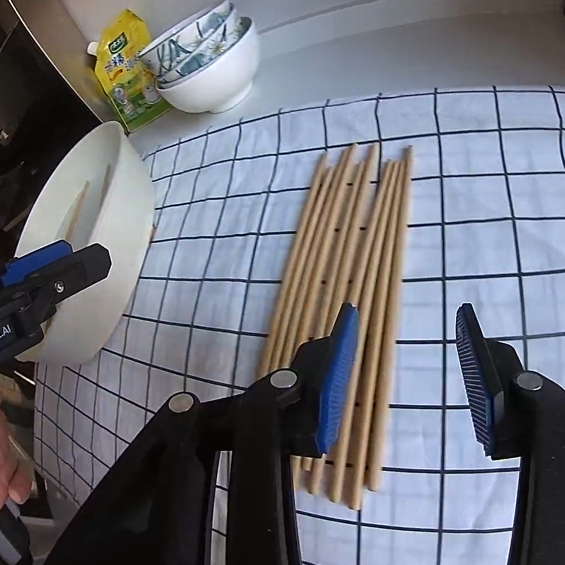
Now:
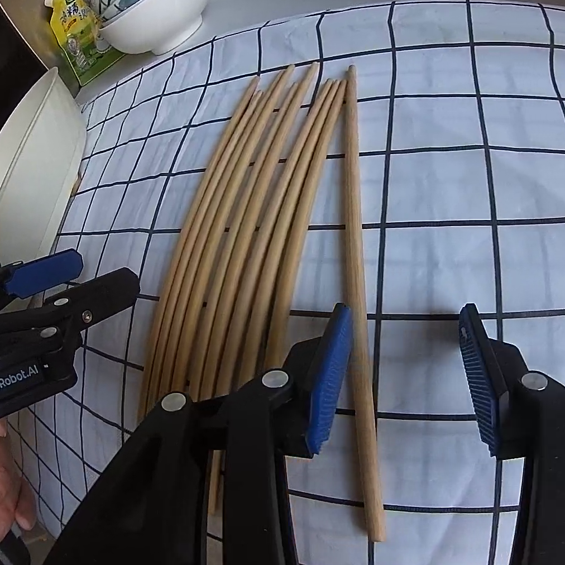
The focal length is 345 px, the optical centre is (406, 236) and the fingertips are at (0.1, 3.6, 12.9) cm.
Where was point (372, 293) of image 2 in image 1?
[438, 328]
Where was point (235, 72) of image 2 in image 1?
[304, 145]
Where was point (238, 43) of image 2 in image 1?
[304, 120]
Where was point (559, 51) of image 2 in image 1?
out of view
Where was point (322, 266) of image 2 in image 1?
[403, 309]
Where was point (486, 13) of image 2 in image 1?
[510, 101]
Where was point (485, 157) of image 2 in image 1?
[512, 226]
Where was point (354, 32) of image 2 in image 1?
[407, 119]
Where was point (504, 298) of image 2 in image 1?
[528, 325]
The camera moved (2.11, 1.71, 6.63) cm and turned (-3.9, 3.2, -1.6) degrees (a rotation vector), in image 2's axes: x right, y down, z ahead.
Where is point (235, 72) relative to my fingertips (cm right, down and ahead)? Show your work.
In image 1: (304, 145)
Lens distortion: too large to triangulate
Estimated depth ≈ 20.3 cm
Right of the camera ≈ -12.2 cm
Down from the camera ≈ -11.7 cm
Offset = (right, down, depth) − fingertips = (-12.2, -11.7, 20.3) − (0.1, 3.6, 12.9) = (-12.3, -15.3, 7.4) cm
Between the fingers? no
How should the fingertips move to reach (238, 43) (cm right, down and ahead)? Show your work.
In image 1: (304, 120)
Lens distortion: too large to triangulate
Estimated depth ≈ 19.8 cm
Right of the camera ≈ -12.1 cm
Down from the camera ≈ -13.9 cm
Offset = (right, down, depth) − fingertips = (-12.1, -13.9, 19.8) − (0.1, 3.6, 12.9) = (-12.2, -17.5, 6.9) cm
Between the fingers? no
